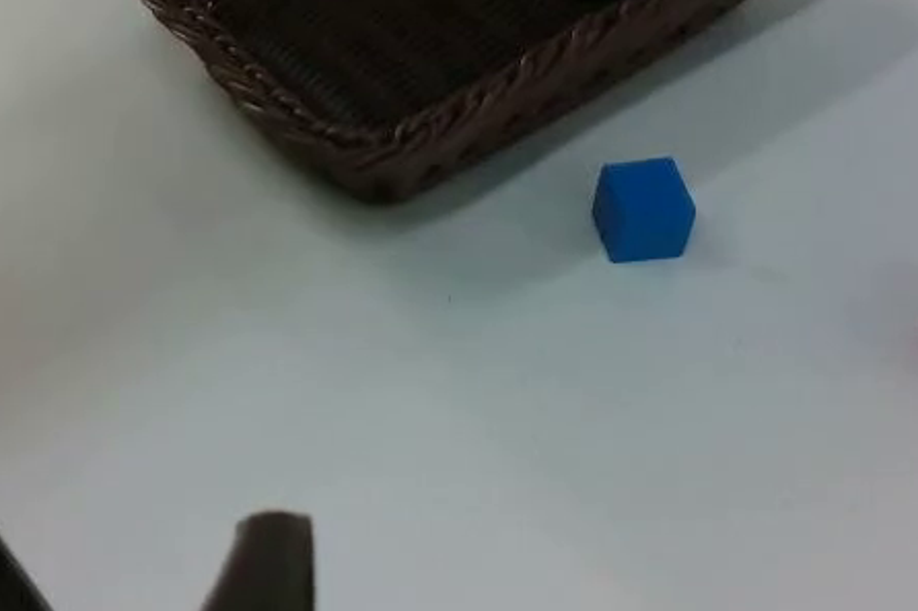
Question: Scanning the photo from its right edge to its left, does the centre come before or after the small blue cube at column 643, row 206?
Answer: after

Question: In photo terms, if a rope tied to the basket at column 307, row 120 is pulled rightwards, does the basket at column 307, row 120 move toward the centre or away from the centre?
Answer: toward the centre

